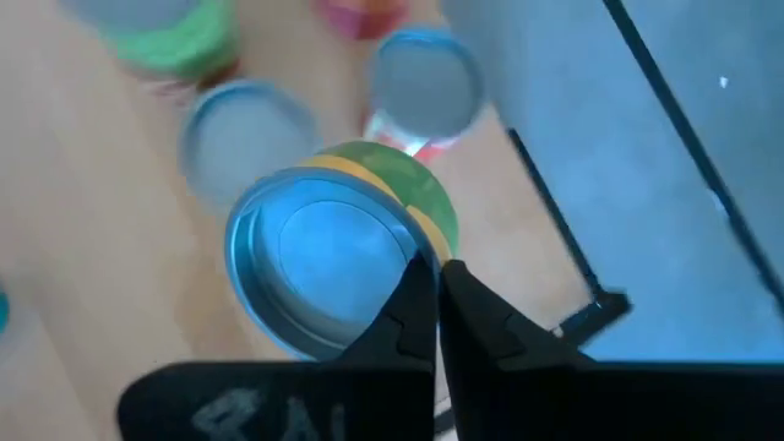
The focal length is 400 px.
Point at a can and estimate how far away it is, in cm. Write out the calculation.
Pixel: (429, 98)
Opposite edges: (370, 70), (479, 113)
Span in the image = √((479 − 370)² + (113 − 70)²) = 117 px
Physical span ≈ 6.2 cm
Distance = focal length × physical span ÷ span in the image = 400 × 6.2 ÷ 117 = 21.2 cm
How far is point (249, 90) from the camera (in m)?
0.189
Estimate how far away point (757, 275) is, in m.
1.503
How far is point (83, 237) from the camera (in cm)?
34.4
